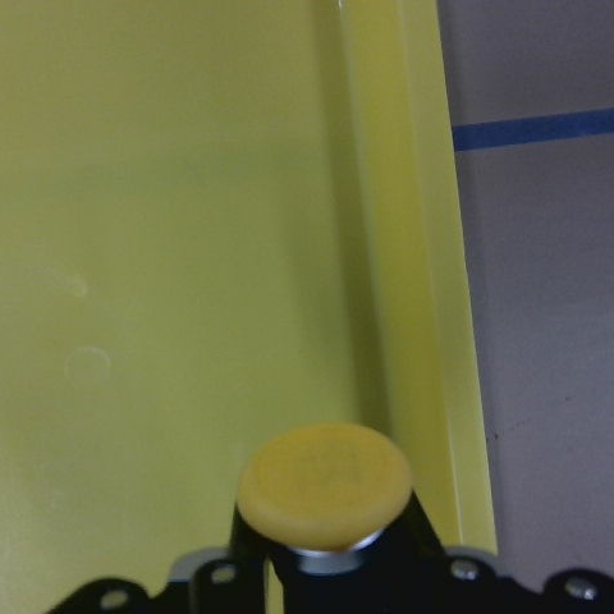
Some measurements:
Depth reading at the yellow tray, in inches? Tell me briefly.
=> It's roughly 8.3 inches from the lens.
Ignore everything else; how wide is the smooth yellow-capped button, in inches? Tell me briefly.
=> Roughly 1.6 inches.
